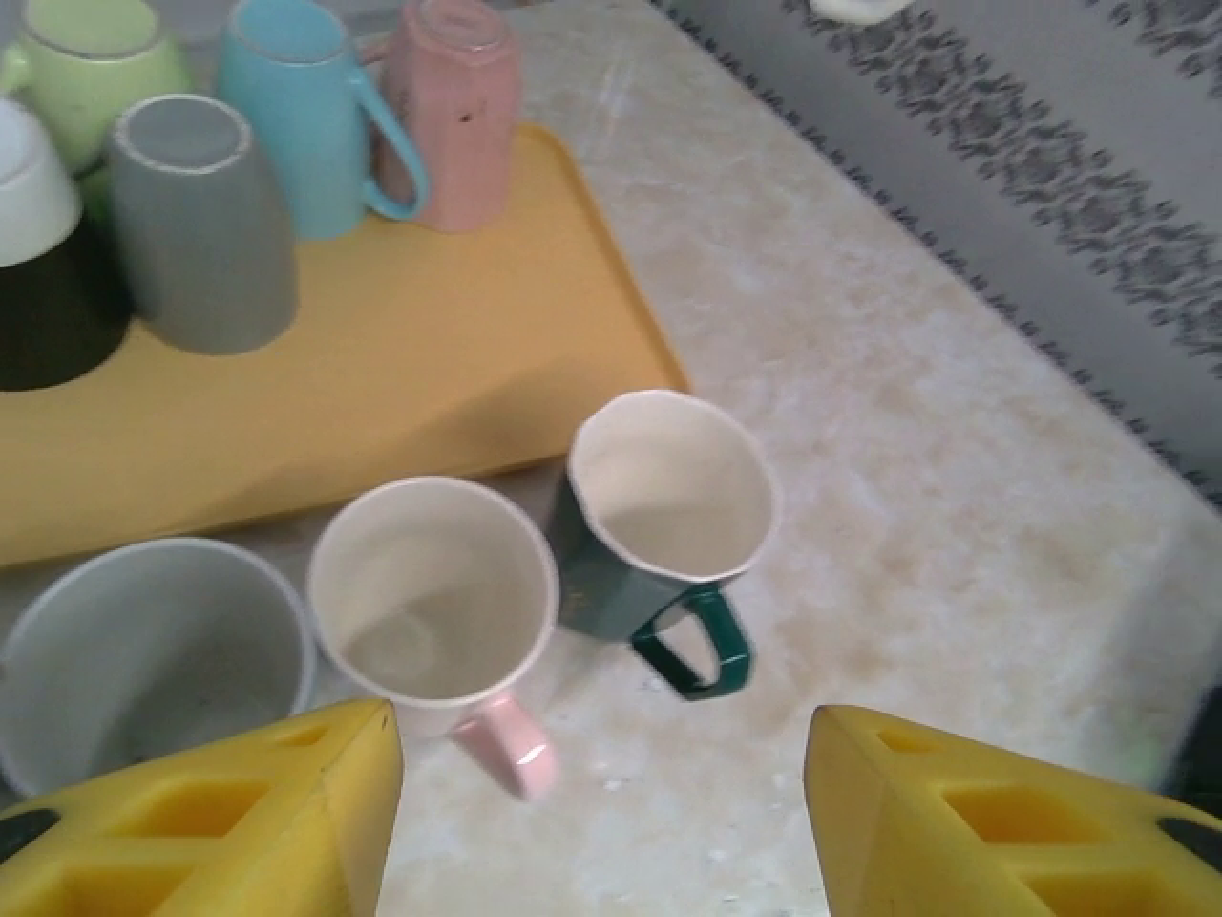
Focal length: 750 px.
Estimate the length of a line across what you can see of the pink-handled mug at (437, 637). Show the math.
True size: about 7.2 cm
Edge pixels: (319, 636), (548, 638)
Size in the image = sqrt((548 - 319)^2 + (638 - 636)^2) = 229 px
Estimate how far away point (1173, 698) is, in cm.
44.3
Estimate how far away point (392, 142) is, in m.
0.404
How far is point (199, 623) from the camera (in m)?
0.260
